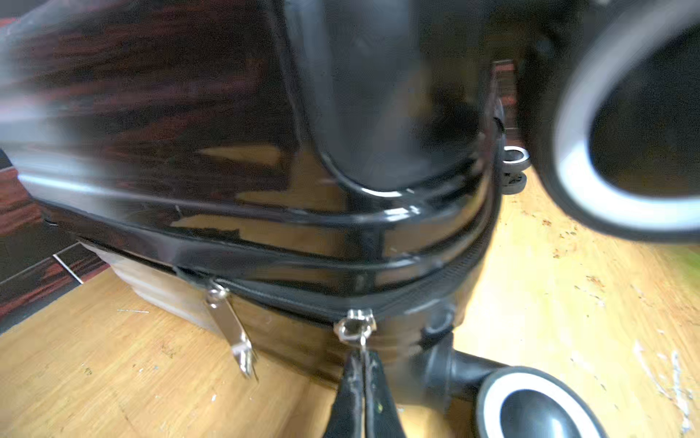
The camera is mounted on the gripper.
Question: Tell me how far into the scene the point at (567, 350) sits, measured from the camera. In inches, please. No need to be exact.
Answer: 7 in

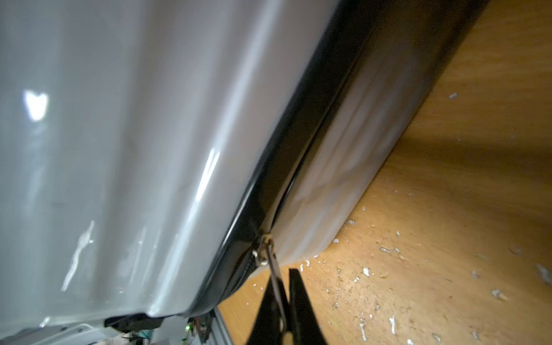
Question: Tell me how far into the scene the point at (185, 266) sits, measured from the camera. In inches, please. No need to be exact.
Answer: 3 in

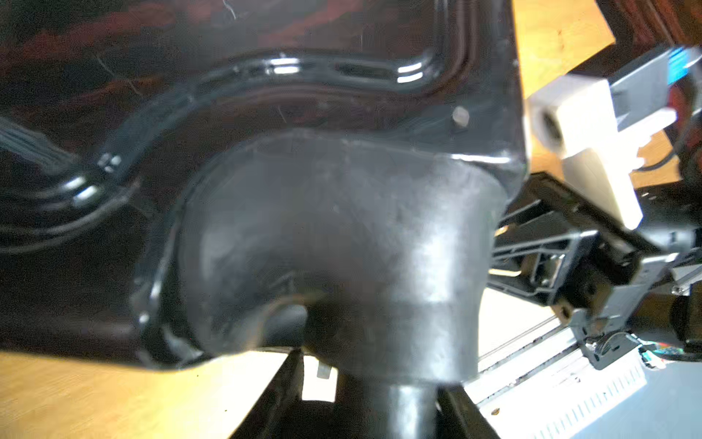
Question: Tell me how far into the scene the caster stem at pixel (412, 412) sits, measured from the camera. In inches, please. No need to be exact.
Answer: 2 in

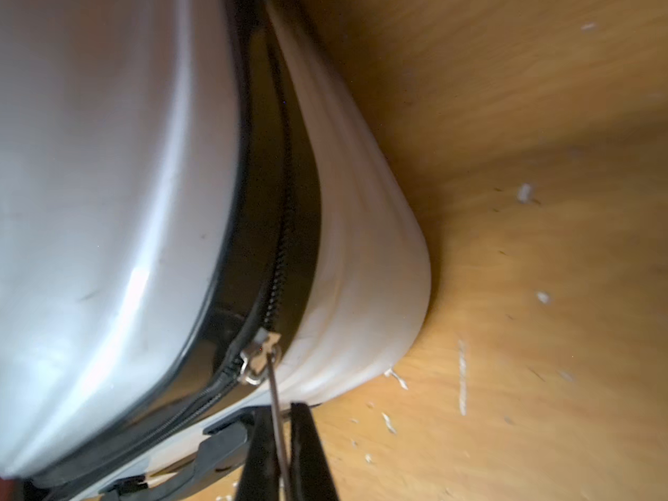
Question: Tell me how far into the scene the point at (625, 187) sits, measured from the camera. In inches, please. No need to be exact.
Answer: 6 in

